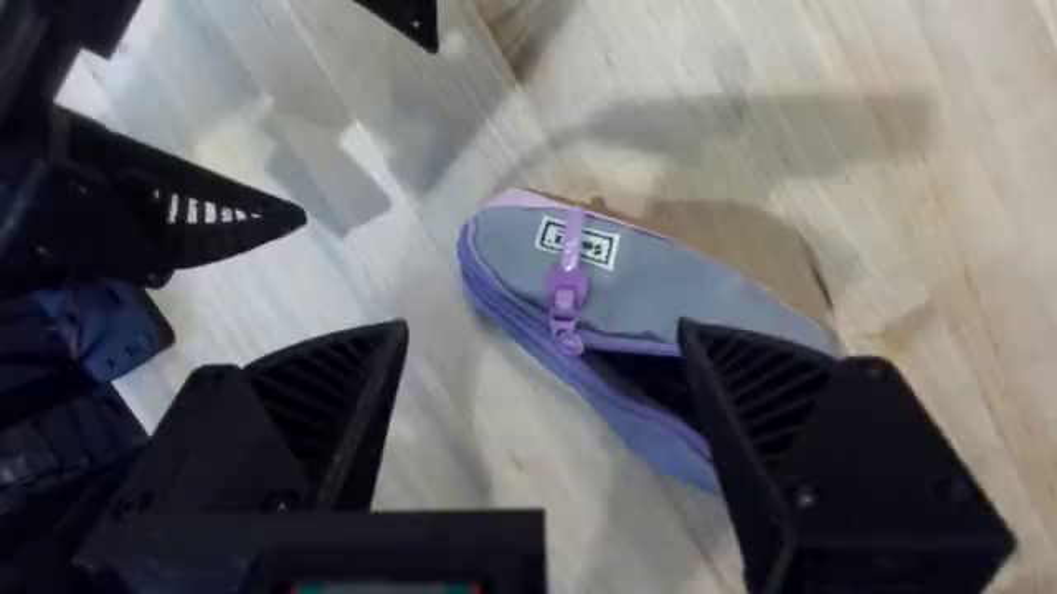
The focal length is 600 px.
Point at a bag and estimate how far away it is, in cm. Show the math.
Location: (585, 282)
Edge pixels: (570, 383), (686, 248)
Apparent span = sqrt((686 - 570)**2 + (383 - 248)**2) = 178 px
True span ~ 8.7 cm
Depth = focal length * true span / apparent span = 600 * 8.7 / 178 = 29.3 cm
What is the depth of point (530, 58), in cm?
32.6
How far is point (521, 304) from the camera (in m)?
0.269
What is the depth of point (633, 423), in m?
0.276
